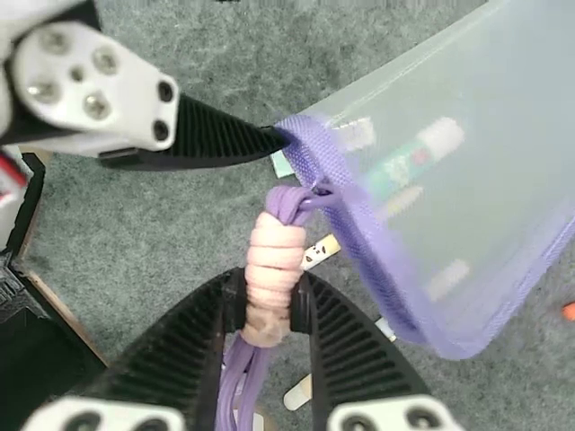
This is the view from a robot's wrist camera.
Between point (x=129, y=129) and point (x=554, y=201), which is further from where the shot was taken? Answer in a sentence. -> Between point (x=554, y=201) and point (x=129, y=129), the object deeper in the scene is point (x=554, y=201).
Which is closest to the camera between point (x=448, y=232) and point (x=244, y=147)? Tell me briefly. -> Depth-wise, of point (x=448, y=232) and point (x=244, y=147), the nearer is point (x=244, y=147).
Please tell me the depth of the pouch near (x=467, y=170) as seen from the camera. Answer in a sentence. -> The z-distance from the camera to the pouch near (x=467, y=170) is 23.3 cm.
How far apart, point to point, are point (x=462, y=382) and point (x=448, y=232)? Tell me briefly. -> The estimated distance from point (x=448, y=232) to point (x=462, y=382) is 10.1 cm.
How far into the scene is point (x=405, y=155), counting from the camera? Tell me briefly. -> The camera sees point (x=405, y=155) at a depth of 23.3 cm.
Need depth of point (x=462, y=382) from the camera. Tell me briefly. -> The distance between the lens and point (x=462, y=382) is 26.1 cm.
Quick one: depth of point (x=167, y=251)? Tell me briefly. -> Judging by eye, point (x=167, y=251) is 23.8 cm from the camera.
Give an estimate of the distance between point (x=167, y=251) and the pouch near (x=467, y=170). Answer in a sentence. -> The 3D distance between point (x=167, y=251) and the pouch near (x=467, y=170) comes to 18.0 cm.
